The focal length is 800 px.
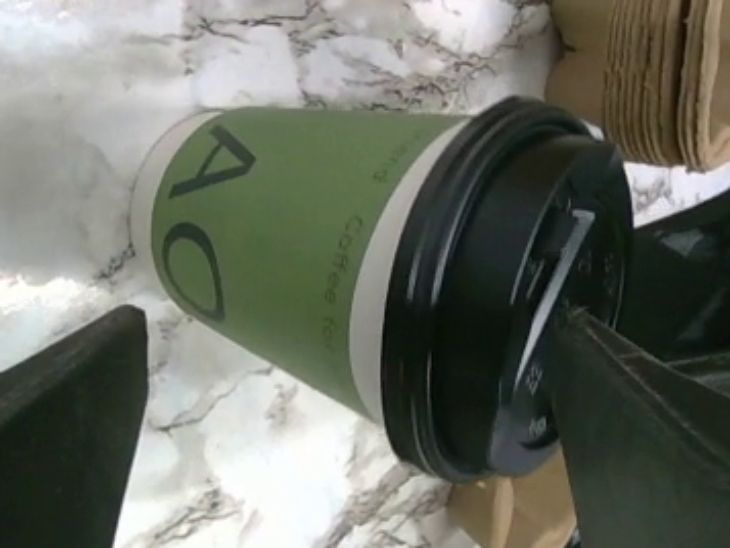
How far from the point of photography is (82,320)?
0.737ft

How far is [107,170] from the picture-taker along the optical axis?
21.9cm

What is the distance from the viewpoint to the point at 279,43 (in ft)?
0.84

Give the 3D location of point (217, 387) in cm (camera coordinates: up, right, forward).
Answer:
(-3.7, -4.9, 27.1)

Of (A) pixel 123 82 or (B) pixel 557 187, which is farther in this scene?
(A) pixel 123 82

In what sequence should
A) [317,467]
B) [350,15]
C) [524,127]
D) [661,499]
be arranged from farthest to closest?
[317,467] → [350,15] → [524,127] → [661,499]

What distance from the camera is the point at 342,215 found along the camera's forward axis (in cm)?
16.7

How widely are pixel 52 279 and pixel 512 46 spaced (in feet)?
0.78

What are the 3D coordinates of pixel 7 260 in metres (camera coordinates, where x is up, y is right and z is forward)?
(0.004, -0.090, 0.203)

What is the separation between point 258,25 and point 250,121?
0.173 ft

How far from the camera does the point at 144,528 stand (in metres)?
0.26

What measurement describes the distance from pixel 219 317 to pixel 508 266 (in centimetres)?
8.5

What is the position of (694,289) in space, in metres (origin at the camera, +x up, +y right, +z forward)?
(-0.005, 0.104, 0.252)

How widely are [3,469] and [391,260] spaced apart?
0.265 feet

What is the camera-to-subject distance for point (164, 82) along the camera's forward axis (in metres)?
0.23

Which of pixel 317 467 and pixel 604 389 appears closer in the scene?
pixel 604 389

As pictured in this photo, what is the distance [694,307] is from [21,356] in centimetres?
20.0

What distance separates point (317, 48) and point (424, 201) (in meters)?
0.14

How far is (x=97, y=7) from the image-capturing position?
0.672 ft

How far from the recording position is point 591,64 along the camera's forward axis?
37.0cm

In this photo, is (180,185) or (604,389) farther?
(180,185)

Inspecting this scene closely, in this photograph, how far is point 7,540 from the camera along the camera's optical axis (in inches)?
3.79

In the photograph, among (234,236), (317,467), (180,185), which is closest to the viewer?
(234,236)
